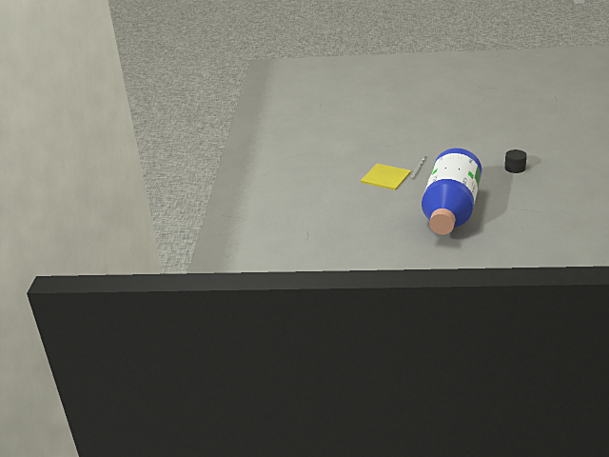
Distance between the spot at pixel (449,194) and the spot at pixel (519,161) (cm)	18.7
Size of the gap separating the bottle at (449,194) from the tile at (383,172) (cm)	5.0
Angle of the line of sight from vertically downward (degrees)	56
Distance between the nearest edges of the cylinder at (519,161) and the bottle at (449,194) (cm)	7.0
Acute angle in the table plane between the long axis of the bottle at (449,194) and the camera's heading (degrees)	19
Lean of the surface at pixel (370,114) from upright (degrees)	90
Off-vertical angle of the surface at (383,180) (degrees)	88
